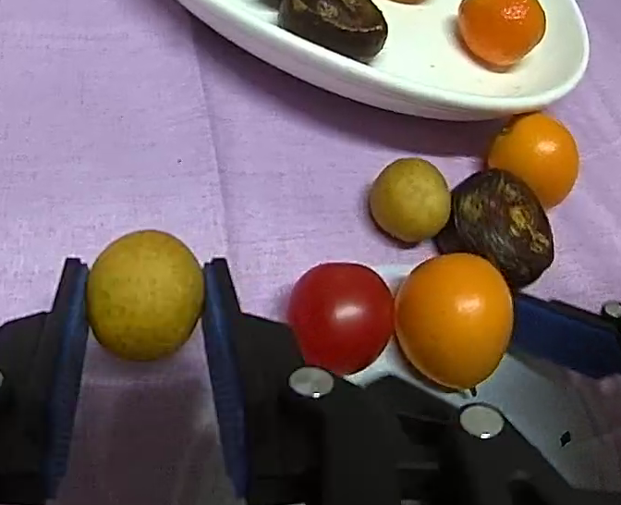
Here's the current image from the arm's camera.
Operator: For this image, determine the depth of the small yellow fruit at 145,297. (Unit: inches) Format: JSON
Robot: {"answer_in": 4.2}
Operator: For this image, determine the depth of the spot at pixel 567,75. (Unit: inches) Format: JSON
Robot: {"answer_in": 9.0}
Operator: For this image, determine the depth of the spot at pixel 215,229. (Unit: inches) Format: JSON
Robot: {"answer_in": 6.6}
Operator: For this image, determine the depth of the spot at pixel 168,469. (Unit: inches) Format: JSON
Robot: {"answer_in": 5.2}
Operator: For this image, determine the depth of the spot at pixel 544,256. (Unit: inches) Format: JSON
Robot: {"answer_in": 7.1}
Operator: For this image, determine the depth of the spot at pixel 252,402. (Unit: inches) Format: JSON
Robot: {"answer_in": 3.3}
